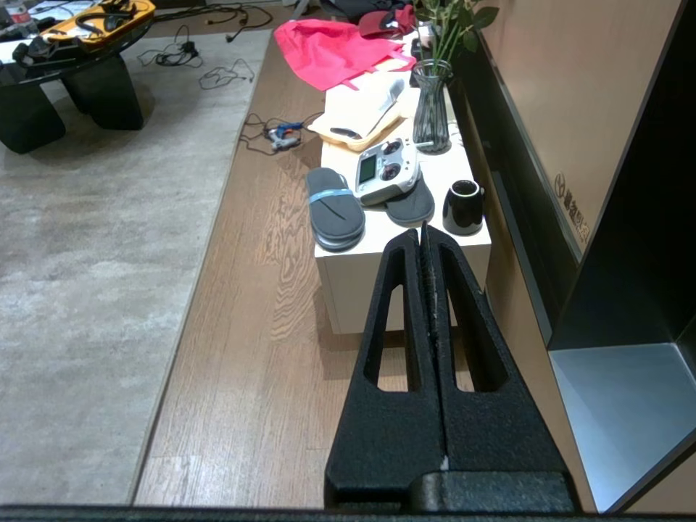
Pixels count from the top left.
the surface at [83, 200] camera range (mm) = 1860
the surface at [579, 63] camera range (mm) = 621
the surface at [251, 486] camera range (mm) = 1065
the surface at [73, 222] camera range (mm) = 1769
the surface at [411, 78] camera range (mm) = 1412
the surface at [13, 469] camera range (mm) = 1154
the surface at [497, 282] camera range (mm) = 1140
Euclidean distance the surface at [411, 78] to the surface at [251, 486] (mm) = 1203
